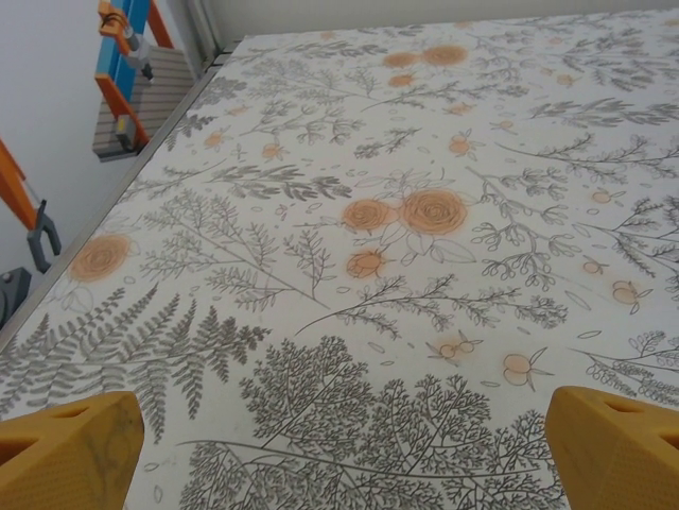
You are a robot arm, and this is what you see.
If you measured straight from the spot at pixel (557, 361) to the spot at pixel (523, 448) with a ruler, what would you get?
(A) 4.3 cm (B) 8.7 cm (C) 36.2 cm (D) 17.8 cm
(A) 4.3 cm
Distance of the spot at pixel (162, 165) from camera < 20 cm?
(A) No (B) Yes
(A) No
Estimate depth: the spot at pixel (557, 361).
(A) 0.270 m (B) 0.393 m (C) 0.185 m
(C) 0.185 m
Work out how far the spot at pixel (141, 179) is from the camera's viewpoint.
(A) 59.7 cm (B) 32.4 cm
(B) 32.4 cm
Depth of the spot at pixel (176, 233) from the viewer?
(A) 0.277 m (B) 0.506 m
(A) 0.277 m
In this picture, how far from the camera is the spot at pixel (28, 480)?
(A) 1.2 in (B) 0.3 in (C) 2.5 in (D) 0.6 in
(C) 2.5 in
